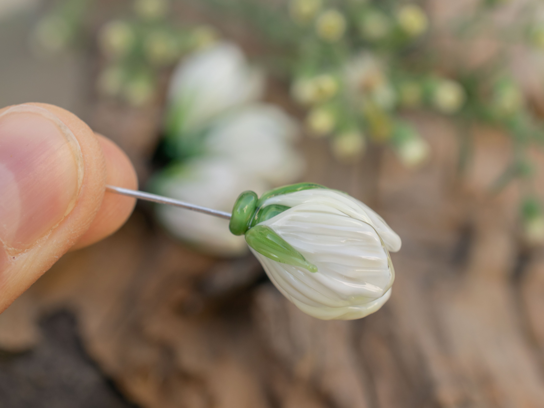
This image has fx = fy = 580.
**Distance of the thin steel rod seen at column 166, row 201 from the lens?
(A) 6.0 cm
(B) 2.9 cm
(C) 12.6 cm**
(A)

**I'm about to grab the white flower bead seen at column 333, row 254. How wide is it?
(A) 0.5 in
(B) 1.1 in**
(A)

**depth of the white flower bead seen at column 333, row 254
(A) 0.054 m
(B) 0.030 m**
(A)

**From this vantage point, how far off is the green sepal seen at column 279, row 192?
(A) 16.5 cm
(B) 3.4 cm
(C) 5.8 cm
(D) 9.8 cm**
(C)

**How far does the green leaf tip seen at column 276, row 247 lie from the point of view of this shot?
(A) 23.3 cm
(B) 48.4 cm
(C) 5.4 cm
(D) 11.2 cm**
(C)

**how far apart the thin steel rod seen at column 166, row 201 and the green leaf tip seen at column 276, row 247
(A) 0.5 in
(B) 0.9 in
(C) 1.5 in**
(A)

